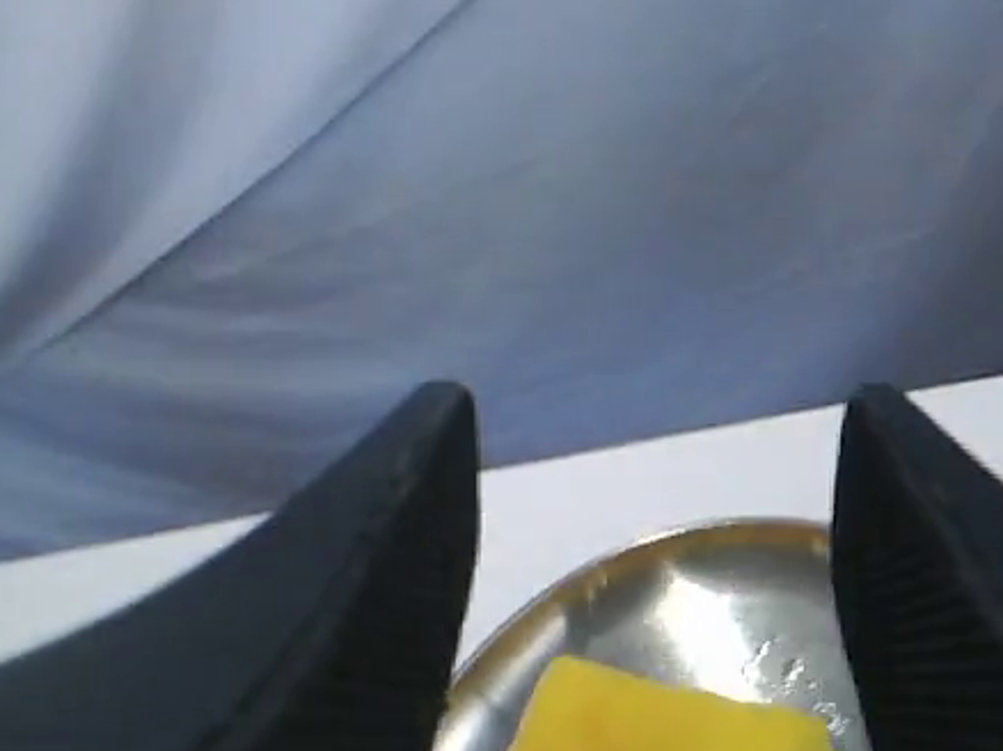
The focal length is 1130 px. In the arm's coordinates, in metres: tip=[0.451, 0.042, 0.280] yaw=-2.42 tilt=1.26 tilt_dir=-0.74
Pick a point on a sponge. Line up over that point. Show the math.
Sponge: at (667, 731)
Spot straight below the gripper: below the picture
Gap right in the picture ~ -0.070 m
Gap up in the picture ~ 0.105 m
Picture right, in the arm's axes = (cos(yaw), sin(yaw)) = (cos(-2.42), sin(-2.42)) = (-0.751, -0.661)
Picture up, in the arm's axes = (-sin(yaw), cos(yaw)) = (0.661, -0.751)
Move = gap right * picture right + gap up * picture up = -0.070 * (-0.751, -0.661) + 0.105 * (0.661, -0.751) = (0.122, -0.033) m
Goal = tip + move = (0.451, 0.042) + (0.122, -0.033) = (0.573, 0.009) m
Distance to move = sqrt(0.122**2 + (-0.033)**2) = 0.126 m
Lined up to begin with (within 0.02 m)? 0.126 >= 0.02, so no
